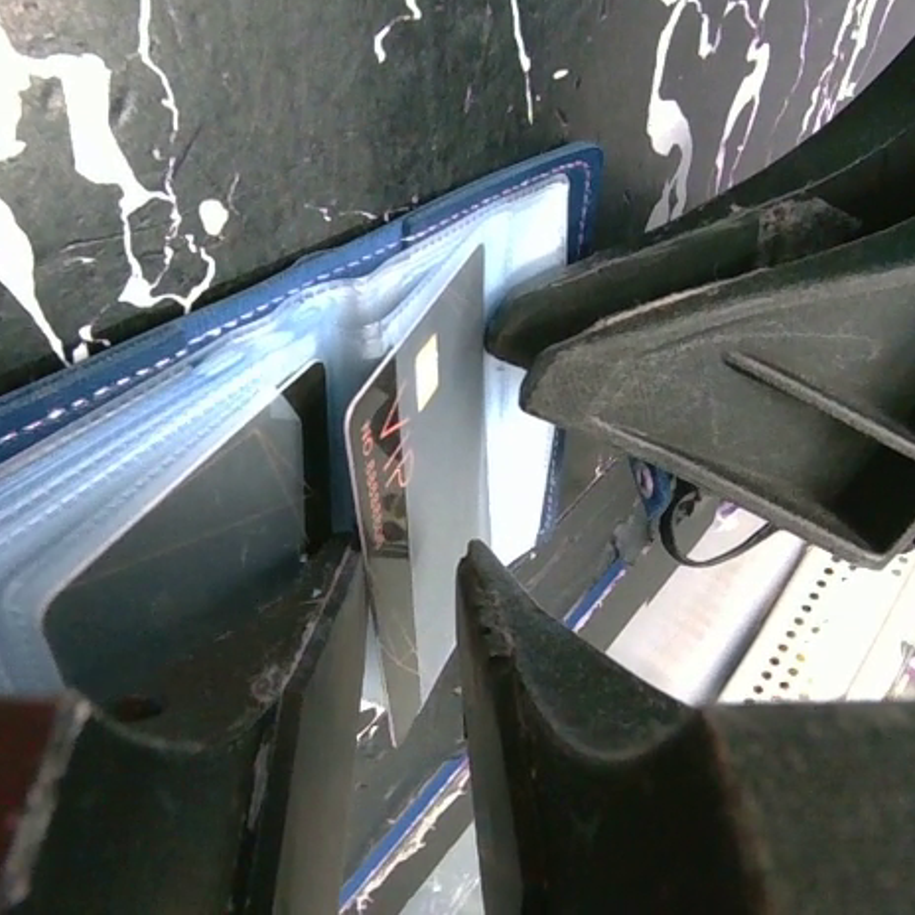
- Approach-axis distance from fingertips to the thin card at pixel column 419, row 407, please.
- 15 mm.
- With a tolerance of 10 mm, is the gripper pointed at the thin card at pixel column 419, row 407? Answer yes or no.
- No.
